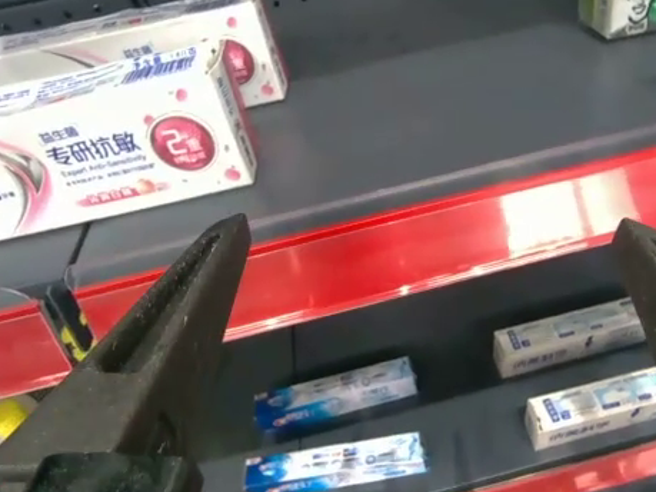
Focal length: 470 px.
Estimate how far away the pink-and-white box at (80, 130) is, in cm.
21.9
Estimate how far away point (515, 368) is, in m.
0.577
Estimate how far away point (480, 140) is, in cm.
23.6
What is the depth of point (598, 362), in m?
0.585
